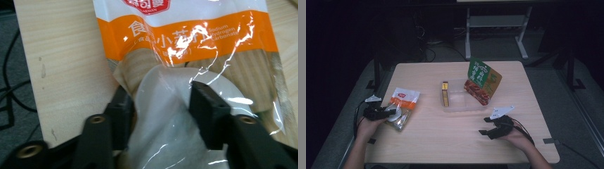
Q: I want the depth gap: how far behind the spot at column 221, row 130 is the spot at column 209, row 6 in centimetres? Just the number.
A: 4
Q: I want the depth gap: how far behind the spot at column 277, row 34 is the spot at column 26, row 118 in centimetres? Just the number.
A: 62
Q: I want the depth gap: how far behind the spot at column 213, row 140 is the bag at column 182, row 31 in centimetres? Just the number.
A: 4
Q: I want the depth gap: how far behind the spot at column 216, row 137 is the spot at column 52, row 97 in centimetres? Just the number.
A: 4
